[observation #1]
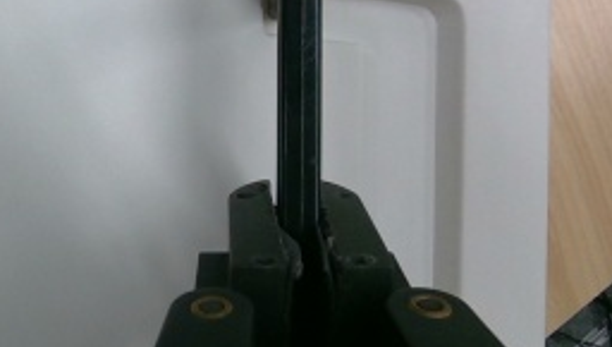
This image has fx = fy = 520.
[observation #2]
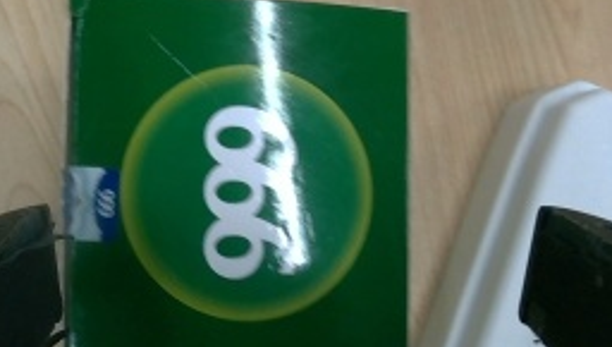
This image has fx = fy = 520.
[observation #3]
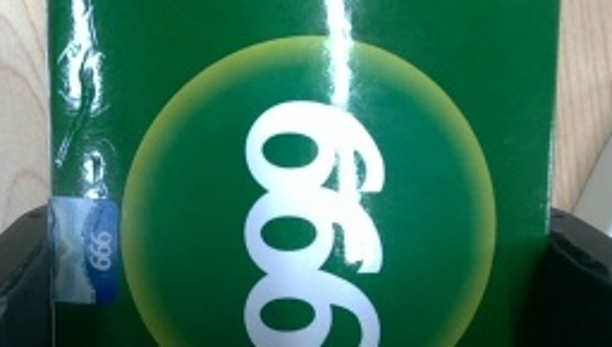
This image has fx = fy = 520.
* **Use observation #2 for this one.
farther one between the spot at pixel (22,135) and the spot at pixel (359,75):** the spot at pixel (22,135)
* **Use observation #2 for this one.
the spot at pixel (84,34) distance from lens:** 10.3 cm
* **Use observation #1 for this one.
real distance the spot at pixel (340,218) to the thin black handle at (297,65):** 2.7 cm
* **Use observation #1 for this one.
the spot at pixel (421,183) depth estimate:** 18.3 cm
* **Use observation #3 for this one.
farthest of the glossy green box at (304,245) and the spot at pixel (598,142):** the spot at pixel (598,142)
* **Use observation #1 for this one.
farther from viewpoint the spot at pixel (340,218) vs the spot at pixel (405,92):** the spot at pixel (405,92)
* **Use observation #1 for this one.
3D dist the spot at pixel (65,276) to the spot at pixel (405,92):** 12.2 cm
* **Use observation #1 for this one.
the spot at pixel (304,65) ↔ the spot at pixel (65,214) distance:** 7.9 cm
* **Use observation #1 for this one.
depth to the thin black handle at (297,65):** 8.8 cm
